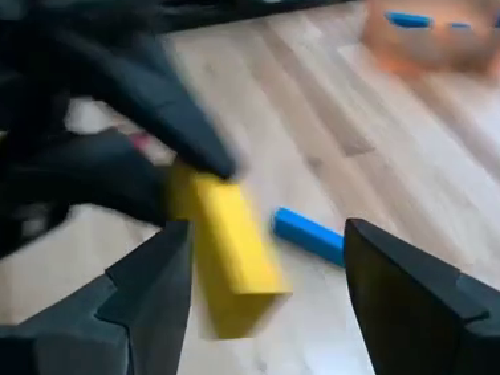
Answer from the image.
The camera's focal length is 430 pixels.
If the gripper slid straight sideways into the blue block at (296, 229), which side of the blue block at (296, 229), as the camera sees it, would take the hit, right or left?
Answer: left
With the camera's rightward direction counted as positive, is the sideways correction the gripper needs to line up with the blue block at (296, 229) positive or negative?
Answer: positive
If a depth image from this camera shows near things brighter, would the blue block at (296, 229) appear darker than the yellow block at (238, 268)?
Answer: yes
